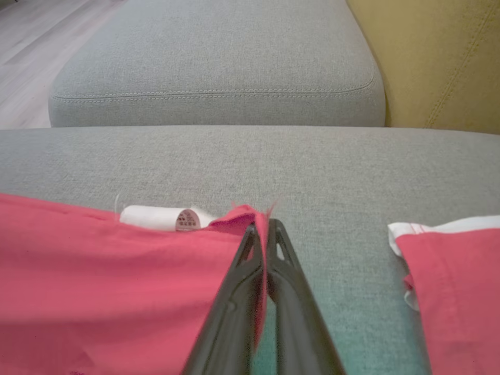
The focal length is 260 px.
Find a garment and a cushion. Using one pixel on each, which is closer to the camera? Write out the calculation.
Garment: pixel (73, 293), depth ≈ 13.5 cm
Cushion: pixel (191, 61), depth ≈ 37.7 cm
Compare the depths: 13.5 < 37.7
Answer: garment
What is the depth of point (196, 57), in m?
0.381
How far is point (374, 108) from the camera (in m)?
0.383
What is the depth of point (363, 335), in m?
0.131
